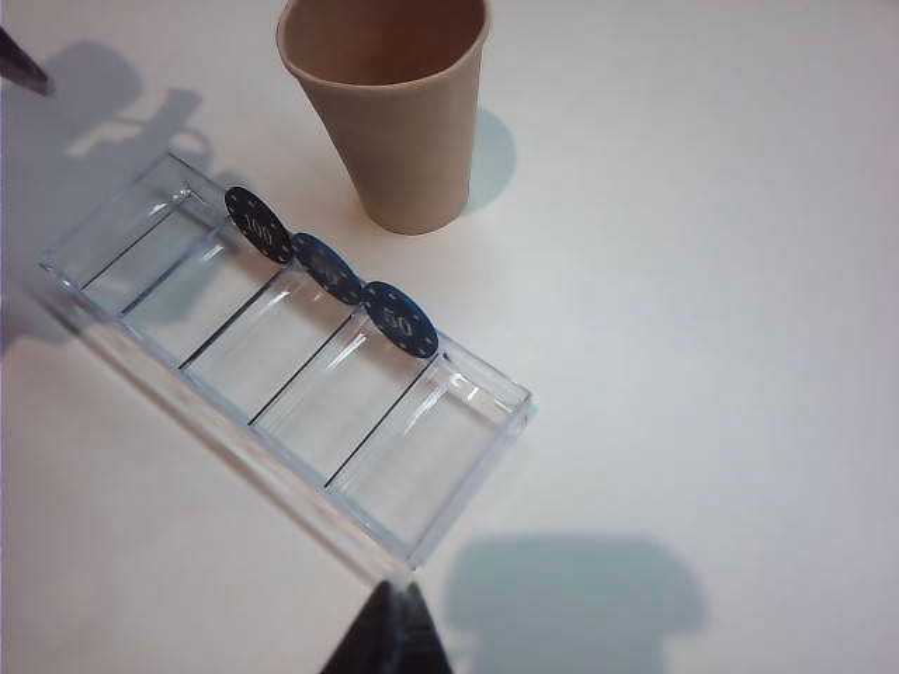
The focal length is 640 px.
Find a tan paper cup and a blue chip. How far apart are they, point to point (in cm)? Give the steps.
Tan paper cup: pixel (385, 69), depth ≈ 26.8 cm
Blue chip: pixel (398, 316), depth ≈ 24.8 cm
Offset in the image plane ≈ 10.4 cm
Depth offset = 26.8 − 24.8 = 2.0 cm
Total distance = √(offset in the image plane² + depth offset²) = √(10.4² + 2.0²) = 10.6 cm
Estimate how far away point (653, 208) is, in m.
0.296
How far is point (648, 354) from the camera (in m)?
0.263
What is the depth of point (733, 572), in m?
0.223
